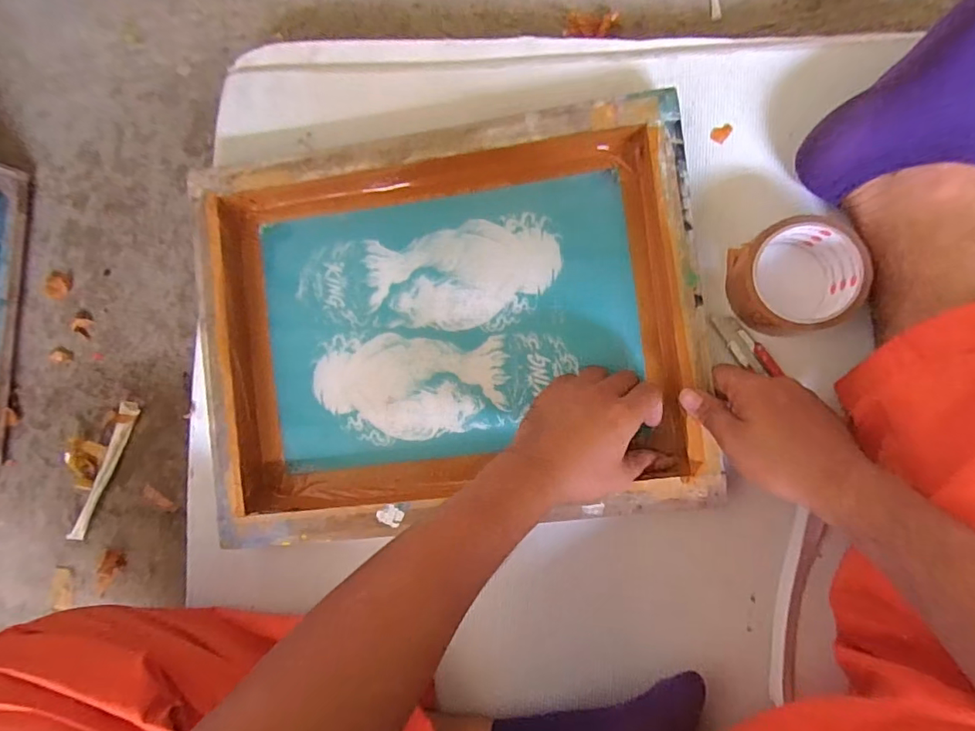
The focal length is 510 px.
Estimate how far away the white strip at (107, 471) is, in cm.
59.3
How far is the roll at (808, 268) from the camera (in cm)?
43.0
